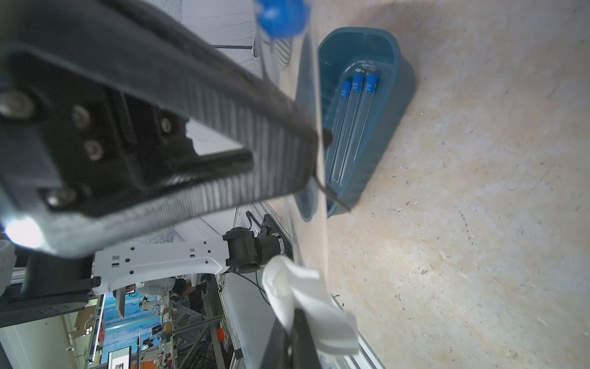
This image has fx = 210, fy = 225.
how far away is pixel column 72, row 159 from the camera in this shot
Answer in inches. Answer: The depth is 1.9 in.
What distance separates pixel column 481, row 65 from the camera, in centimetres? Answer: Roughly 20.9 cm.
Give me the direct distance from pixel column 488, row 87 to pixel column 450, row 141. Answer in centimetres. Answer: Straight line: 5.4 cm.
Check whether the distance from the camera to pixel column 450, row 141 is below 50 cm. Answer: yes
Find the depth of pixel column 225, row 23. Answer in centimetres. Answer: Close to 47.9 cm.
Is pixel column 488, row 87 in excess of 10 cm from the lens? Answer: yes
